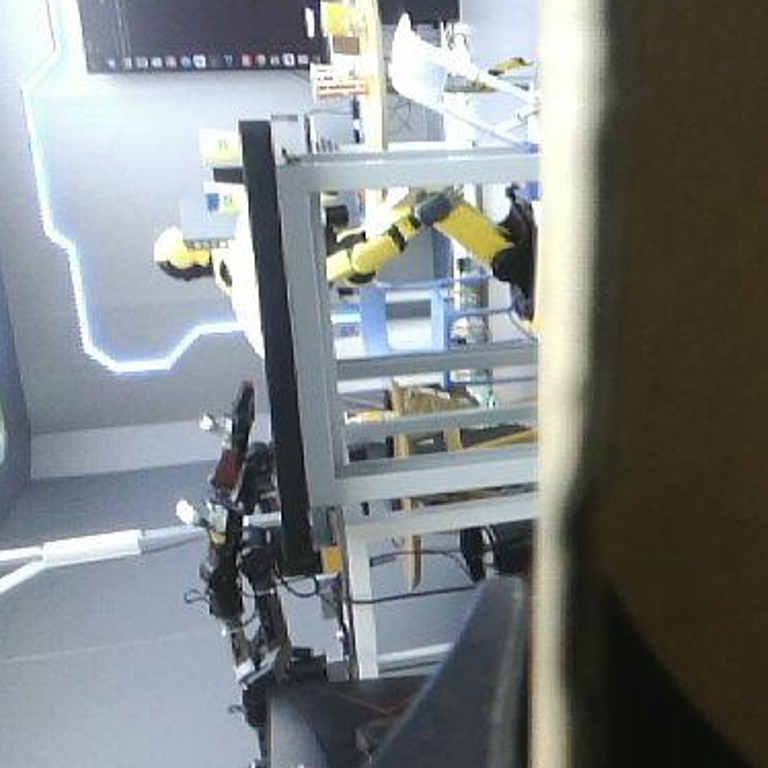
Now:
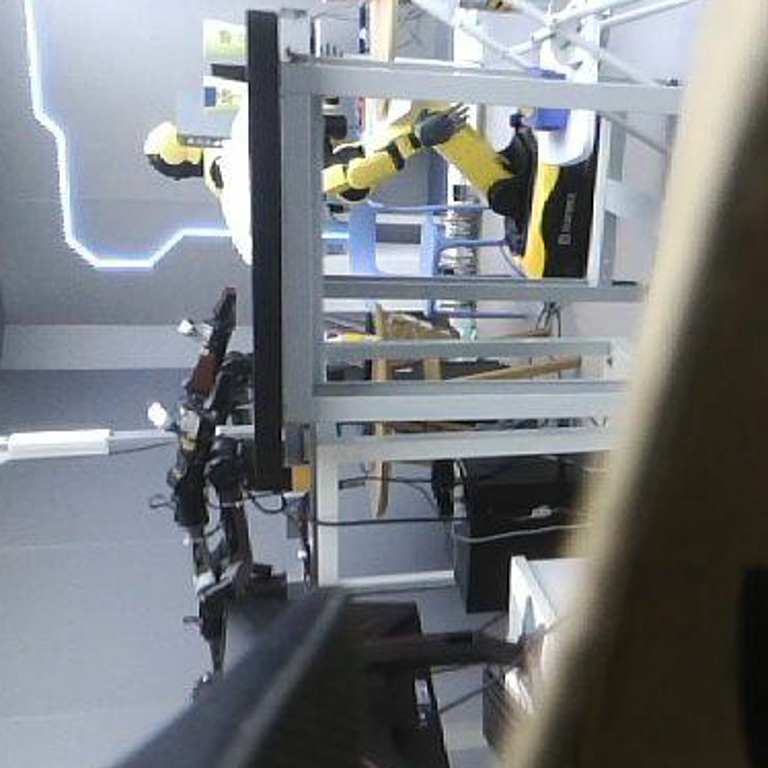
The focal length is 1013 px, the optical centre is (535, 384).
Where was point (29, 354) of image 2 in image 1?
[57, 462]
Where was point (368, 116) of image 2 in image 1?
[368, 202]
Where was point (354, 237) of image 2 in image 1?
[365, 318]
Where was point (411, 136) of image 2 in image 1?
[411, 218]
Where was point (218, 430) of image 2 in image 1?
[246, 520]
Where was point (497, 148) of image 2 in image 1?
[496, 220]
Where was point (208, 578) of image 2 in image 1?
[248, 666]
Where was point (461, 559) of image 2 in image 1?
hidden
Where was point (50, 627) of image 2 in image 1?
[96, 735]
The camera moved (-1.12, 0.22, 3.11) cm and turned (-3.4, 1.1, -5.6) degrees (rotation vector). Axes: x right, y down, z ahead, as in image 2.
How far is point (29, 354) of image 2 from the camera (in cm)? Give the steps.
In image 1: (57, 462)
Lens distortion: small
Corrected for the turn = (57, 462) rotated by (3.4, -1.1, 5.6) degrees = (31, 354)
Parallax in x = 31 - 29 = 2 px, too small to triangulate
Depth by eye ≈ 600.0 cm
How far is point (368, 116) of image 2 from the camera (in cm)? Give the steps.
In image 1: (368, 202)
Lens distortion: small
Corrected for the turn = (368, 202) rotated by (3.4, -1.1, 5.6) degrees = (368, 122)
Parallax in y = 122 - 116 = 6 px, too small to triangulate
Depth by eye ≈ 351.5 cm
